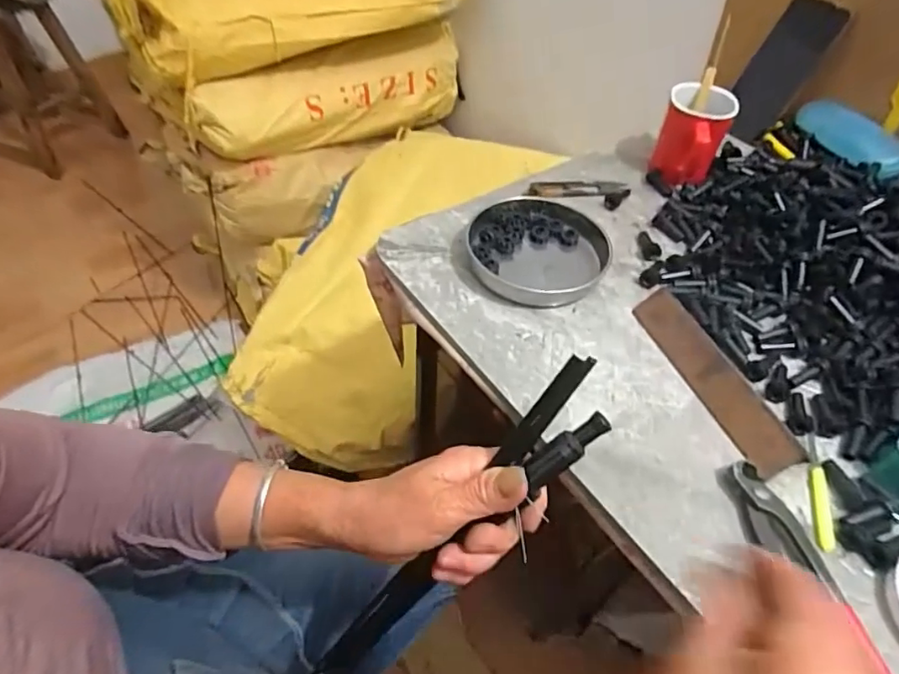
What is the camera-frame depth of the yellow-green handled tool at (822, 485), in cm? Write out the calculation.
Edges: (812, 432), (826, 552)
Real span parallel to the image plane ≈ 9.0 cm
Apparent span = √((826 - 812)² + (552 - 432)²) = 121 px
Focal length ≈ 550 px
Depth = focal length × real span / apparent span = 550 × 9.0 / 121 = 40.9 cm
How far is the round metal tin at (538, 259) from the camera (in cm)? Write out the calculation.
Edges: (467, 252), (612, 252)
Real span parallel to the image plane ≈ 14.5 cm
Apparent span = 612 - 467 = 145 px
Depth = focal length × real span / apparent span = 550 × 14.5 / 145 = 55.0 cm
